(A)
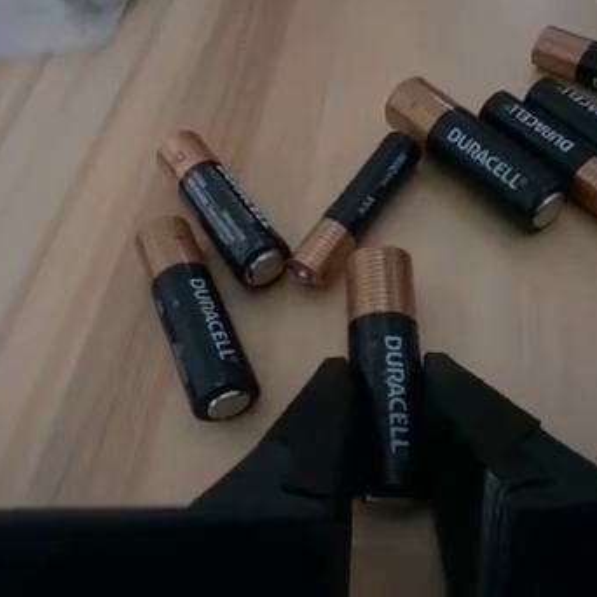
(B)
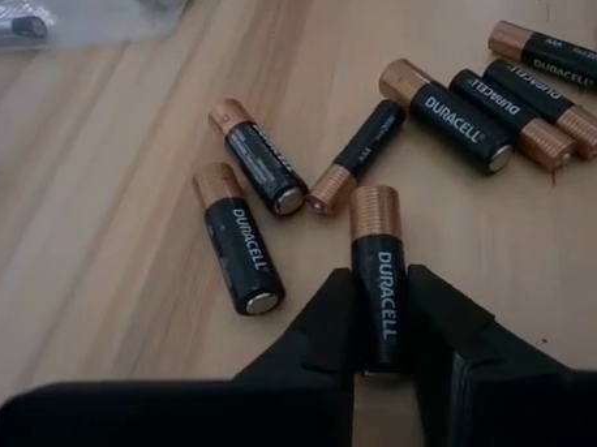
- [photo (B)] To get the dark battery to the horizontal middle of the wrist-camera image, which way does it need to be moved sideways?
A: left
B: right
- A: left
